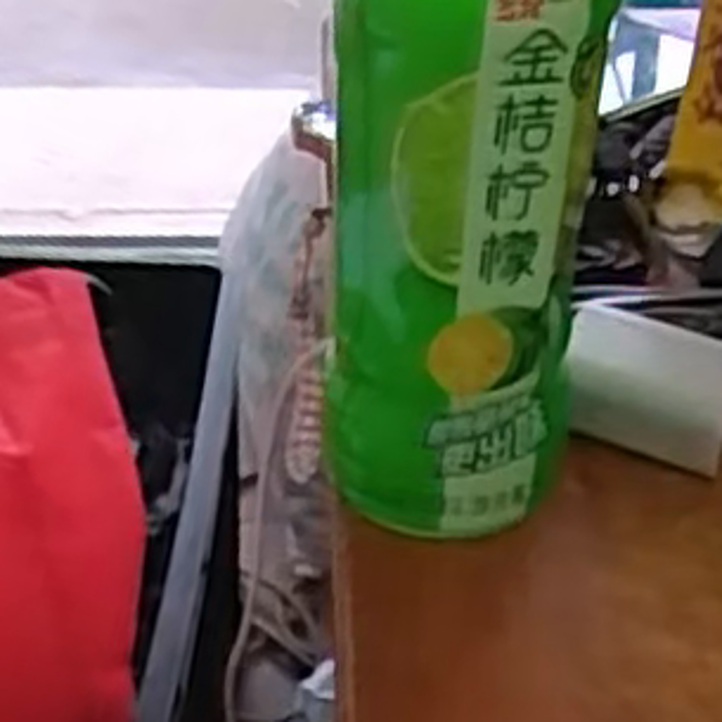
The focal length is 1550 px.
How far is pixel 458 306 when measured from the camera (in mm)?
367

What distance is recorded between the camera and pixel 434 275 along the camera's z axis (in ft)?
1.190

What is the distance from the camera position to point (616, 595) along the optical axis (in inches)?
15.87

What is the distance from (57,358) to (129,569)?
0.341 ft

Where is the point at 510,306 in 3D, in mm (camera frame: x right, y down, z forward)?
(35, -13, 368)

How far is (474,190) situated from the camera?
0.344 meters

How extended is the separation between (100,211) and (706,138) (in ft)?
4.169

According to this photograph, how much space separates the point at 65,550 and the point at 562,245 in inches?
15.47

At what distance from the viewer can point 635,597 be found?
402 millimetres

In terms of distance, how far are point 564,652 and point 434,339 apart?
0.084m

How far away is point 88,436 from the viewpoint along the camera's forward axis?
0.734 m

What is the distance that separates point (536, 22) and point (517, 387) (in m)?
0.100

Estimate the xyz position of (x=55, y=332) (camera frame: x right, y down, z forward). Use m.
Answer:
(-0.144, -0.013, 0.730)

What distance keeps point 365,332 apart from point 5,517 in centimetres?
34.1

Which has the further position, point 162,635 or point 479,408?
point 162,635

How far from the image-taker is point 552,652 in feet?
1.269

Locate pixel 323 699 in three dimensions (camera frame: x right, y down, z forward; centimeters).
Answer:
(-2.6, 22.3, 104.7)

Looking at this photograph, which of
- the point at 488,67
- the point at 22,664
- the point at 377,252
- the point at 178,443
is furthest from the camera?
the point at 178,443

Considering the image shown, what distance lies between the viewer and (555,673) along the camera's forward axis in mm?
381

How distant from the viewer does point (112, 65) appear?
202.2 centimetres

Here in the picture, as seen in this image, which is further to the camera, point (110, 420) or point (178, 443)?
point (178, 443)

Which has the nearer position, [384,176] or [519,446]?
[384,176]

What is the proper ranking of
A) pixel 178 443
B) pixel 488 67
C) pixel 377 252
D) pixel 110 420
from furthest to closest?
pixel 178 443
pixel 110 420
pixel 377 252
pixel 488 67
